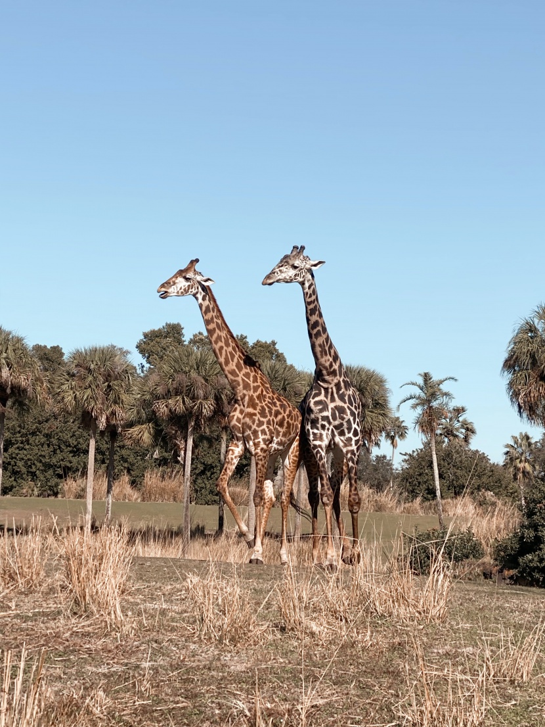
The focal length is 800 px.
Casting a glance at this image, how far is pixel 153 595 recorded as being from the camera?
8109mm

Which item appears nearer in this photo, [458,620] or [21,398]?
[458,620]

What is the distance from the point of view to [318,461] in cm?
1112

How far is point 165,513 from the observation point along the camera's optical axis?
3209 cm

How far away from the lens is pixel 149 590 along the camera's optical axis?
27.1 feet

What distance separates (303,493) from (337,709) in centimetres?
2627

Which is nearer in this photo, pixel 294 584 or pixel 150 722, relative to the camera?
pixel 150 722

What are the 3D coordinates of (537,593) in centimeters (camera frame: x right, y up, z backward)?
(329, -286, -989)

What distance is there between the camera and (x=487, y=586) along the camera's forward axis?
1014 centimetres

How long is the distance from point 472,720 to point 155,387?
72.0 feet

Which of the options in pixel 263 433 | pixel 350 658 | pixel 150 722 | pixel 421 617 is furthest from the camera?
pixel 263 433

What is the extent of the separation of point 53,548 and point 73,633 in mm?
3582

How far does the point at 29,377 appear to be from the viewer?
1061 inches

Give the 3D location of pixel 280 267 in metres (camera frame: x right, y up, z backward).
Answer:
(0.12, 1.36, -11.32)

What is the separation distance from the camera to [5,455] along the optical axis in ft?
150

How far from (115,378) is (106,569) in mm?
20484

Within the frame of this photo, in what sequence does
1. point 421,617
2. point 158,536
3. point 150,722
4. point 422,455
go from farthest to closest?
point 422,455 > point 158,536 > point 421,617 > point 150,722

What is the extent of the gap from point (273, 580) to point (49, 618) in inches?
105

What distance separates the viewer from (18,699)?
13.2 feet

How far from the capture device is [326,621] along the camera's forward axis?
6.94m

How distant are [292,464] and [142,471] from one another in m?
35.7

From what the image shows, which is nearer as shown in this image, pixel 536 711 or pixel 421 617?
pixel 536 711

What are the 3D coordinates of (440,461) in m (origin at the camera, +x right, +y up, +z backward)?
(9.25, -5.41, -43.91)
